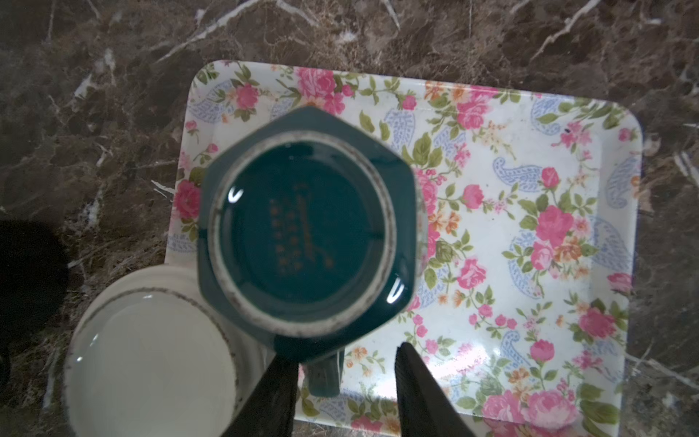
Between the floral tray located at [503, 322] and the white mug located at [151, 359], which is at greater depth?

The floral tray.

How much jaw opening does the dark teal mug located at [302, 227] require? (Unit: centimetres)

Approximately 6.1 centimetres.

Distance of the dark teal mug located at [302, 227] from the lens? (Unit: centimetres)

Approximately 6.1 centimetres.

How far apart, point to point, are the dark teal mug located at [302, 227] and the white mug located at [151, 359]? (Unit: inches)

Approximately 3.3 inches.

